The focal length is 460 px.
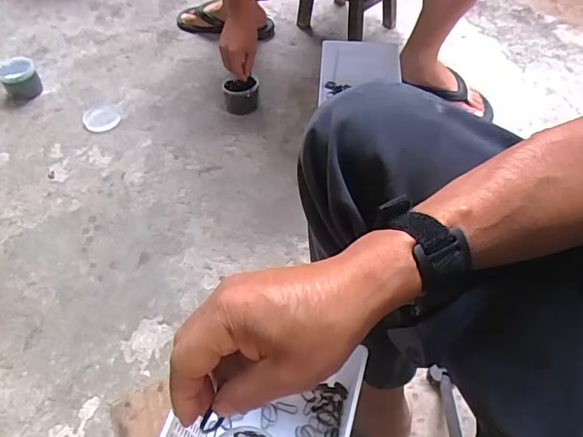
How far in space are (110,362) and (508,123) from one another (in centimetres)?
96.3

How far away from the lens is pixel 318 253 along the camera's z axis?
1.413 ft

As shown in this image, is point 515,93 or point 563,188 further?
point 515,93

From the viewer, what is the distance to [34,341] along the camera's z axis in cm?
75.6

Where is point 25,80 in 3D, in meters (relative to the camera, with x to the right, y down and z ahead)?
(-0.619, -0.321, 1.073)

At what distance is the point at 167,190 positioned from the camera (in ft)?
3.056

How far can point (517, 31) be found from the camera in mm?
1343

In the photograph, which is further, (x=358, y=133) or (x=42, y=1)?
(x=42, y=1)

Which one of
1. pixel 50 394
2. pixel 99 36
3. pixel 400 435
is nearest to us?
pixel 400 435

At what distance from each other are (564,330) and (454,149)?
0.153 m

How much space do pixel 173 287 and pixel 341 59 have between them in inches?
25.93

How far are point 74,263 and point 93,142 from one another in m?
0.314

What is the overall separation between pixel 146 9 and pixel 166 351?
1.040m

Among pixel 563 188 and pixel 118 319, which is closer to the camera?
pixel 563 188

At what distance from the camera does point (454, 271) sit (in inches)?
10.76

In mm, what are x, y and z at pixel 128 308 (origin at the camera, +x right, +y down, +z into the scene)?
(-275, 152, 780)

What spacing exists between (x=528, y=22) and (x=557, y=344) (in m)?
1.391

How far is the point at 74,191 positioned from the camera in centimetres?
94.3

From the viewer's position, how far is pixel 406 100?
0.362 metres

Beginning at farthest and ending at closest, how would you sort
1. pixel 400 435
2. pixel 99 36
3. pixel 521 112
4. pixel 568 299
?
pixel 99 36 > pixel 521 112 > pixel 400 435 > pixel 568 299

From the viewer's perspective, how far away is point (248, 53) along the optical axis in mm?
975

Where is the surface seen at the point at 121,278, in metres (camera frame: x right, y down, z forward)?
(-0.302, 0.107, 0.819)

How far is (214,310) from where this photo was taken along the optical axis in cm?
25.9
